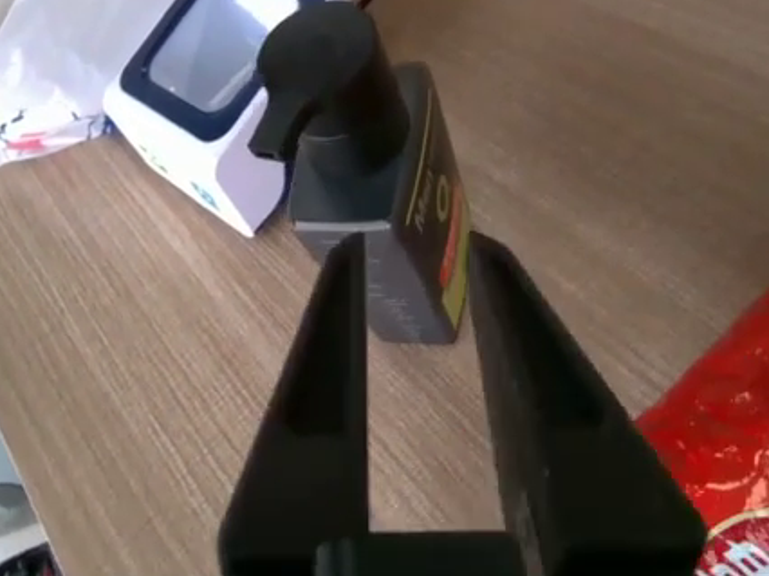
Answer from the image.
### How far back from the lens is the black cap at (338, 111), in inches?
approx. 5.5 in

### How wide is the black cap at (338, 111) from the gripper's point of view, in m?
approx. 0.034 m

